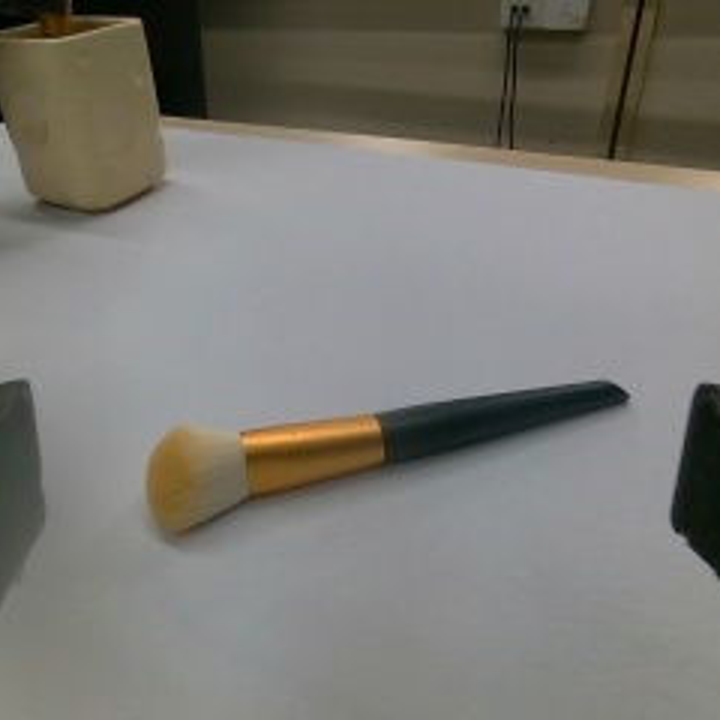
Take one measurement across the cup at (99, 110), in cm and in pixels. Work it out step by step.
True size ≈ 9.5 cm
Endpoints: (9, 129), (154, 100)
Size in pixels = sqrt((154 - 9)^2 + (129 - 100)^2) = 148 px
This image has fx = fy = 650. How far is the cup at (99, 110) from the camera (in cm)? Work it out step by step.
Distance from the camera = focal length * true size / size in pixels = 650 * 9.5 / 148 = 41.7 cm
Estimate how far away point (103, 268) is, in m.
0.367
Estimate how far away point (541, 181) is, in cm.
42.5
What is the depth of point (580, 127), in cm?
140.8
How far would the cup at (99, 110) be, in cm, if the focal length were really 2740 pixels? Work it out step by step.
Distance from the camera = focal length * true size / size in pixels = 2740 * 9.5 / 148 = 175.9 cm
